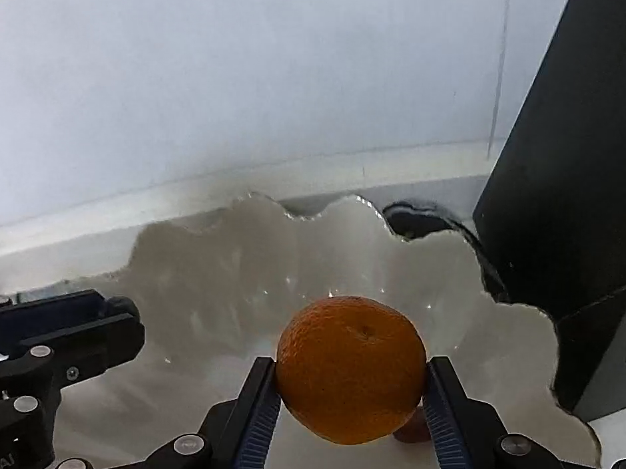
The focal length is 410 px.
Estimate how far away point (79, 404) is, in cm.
18.9
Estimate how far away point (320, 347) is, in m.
0.110
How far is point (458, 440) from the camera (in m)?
0.082
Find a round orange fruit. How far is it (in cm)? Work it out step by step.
Position in the image: (351, 358)
Edges: (276, 370), (425, 370)
Span in pixels = 425 - 276 = 149 px
True span ~ 4.2 cm
Distance from the camera = focal length * true span / span in pixels = 410 * 4.2 / 149 = 11.6 cm
